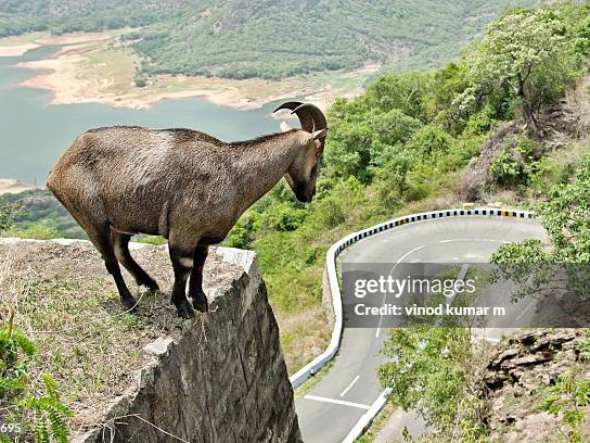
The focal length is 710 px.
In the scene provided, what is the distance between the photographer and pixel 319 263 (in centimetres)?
2499

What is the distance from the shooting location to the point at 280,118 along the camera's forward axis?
7423cm

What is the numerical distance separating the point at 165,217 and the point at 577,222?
6684mm

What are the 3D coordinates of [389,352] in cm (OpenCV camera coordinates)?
(181, 249, 1353)

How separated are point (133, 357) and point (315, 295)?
17126 mm

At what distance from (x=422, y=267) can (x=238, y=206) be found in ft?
53.9

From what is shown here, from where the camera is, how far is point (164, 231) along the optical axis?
6.61m

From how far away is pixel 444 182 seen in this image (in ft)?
93.7

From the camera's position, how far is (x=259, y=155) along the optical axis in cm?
683

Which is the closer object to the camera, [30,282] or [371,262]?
[30,282]

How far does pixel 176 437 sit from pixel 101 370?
3.15 feet

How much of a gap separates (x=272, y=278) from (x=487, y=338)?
10.6 m

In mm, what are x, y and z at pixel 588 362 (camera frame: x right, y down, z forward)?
(4686, 2244, 11416)

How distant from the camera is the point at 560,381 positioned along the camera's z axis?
10.3 metres

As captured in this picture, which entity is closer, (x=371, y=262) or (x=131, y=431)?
(x=131, y=431)

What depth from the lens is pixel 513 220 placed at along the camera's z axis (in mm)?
25130

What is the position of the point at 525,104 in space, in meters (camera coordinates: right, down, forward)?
(9.13, -4.62, 28.27)

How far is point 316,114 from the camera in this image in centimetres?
691

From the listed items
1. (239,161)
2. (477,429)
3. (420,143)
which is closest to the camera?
(239,161)

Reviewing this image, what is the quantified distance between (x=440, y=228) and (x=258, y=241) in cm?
878

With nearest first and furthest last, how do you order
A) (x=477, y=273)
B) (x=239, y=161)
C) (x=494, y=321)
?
(x=239, y=161) < (x=494, y=321) < (x=477, y=273)

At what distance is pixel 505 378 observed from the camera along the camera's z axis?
1293 cm

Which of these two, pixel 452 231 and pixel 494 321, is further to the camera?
pixel 452 231
